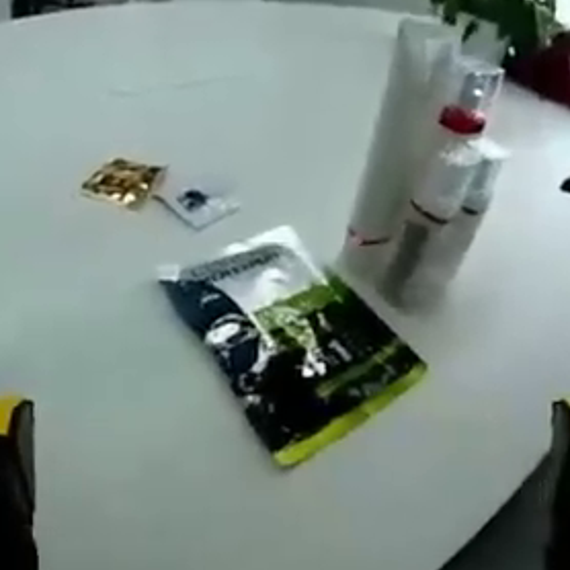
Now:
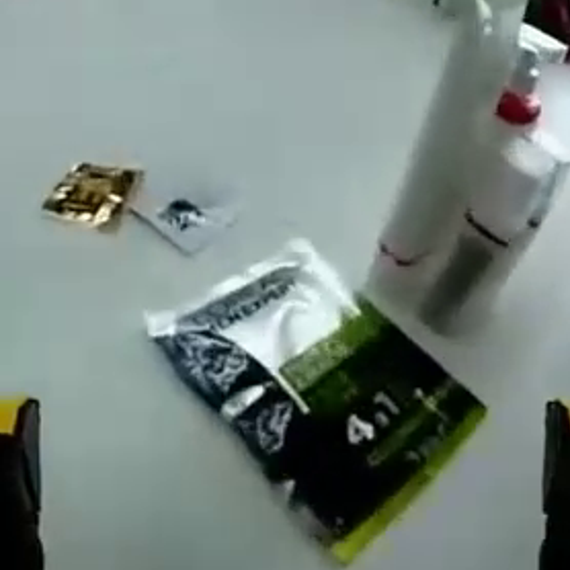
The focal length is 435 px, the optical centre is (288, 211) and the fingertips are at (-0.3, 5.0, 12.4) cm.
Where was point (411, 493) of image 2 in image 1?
[351, 423]
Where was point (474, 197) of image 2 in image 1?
[416, 186]
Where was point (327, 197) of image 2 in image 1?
[314, 197]
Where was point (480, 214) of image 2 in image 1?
[420, 198]
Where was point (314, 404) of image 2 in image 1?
[278, 341]
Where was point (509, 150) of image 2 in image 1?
[445, 150]
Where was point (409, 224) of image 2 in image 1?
[368, 210]
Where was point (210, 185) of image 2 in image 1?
[220, 181]
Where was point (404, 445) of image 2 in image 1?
[349, 384]
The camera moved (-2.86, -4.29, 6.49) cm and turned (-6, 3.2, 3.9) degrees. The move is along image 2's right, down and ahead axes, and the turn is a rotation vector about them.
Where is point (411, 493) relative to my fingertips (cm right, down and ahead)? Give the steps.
Same point in image 1: (351, 423)
Lens distortion: too large to triangulate
Depth by eye ~ 17.2 cm
Right of the camera ~ 6.0 cm
Down from the camera ~ 13.6 cm
From the fingertips = (right, down, depth) - fingertips = (6.0, 13.6, 17.2) - (-0.3, 5.0, 12.4) = (6.3, 8.6, 4.8) cm
Between the fingers? no
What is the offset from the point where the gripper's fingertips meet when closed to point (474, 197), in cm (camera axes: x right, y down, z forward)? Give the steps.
Same point in image 1: (416, 186)
Lens distortion: too large to triangulate
Depth by eye ~ 20.1 cm
Right of the camera ~ 9.2 cm
Down from the camera ~ -0.7 cm
From the fingertips = (right, down, depth) - fingertips = (9.2, -0.7, 20.1) - (-0.3, 5.0, 12.4) = (9.5, -5.7, 7.7) cm
Between the fingers? no
